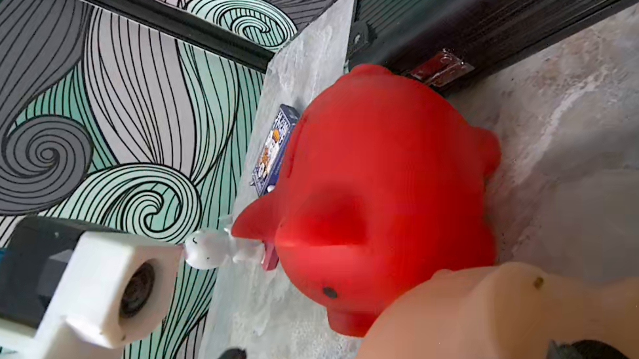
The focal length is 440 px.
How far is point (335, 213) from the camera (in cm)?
17.9
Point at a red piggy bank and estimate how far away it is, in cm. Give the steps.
Pixel: (371, 213)
Endpoints: (317, 301), (455, 109)
Apparent size = √((455 - 317)² + (301 - 109)²) = 236 px
Physical size ≈ 10.3 cm
Depth = focal length · physical size / apparent size = 440 · 10.3 / 236 = 19.2 cm
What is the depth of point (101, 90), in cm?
62.2
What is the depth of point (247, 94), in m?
0.749
